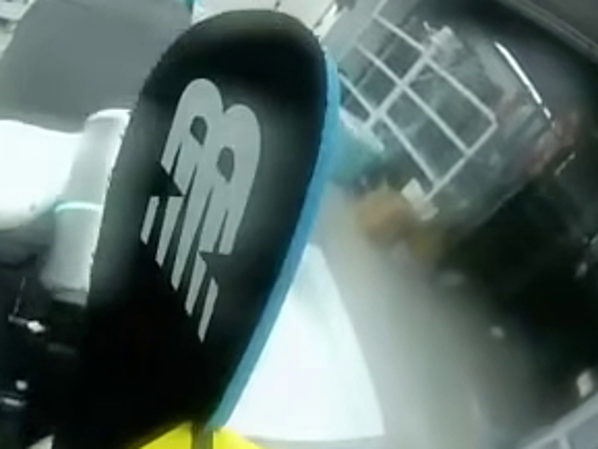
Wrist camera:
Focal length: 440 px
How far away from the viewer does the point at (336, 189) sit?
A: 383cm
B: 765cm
A
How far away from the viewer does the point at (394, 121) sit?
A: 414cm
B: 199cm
A
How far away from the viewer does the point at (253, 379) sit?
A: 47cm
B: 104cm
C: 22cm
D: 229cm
A
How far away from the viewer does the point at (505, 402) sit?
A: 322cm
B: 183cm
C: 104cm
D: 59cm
A
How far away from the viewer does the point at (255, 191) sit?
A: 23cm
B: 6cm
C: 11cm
C
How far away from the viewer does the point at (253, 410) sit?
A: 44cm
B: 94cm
A
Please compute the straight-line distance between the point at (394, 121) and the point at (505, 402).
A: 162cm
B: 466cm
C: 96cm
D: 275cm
D
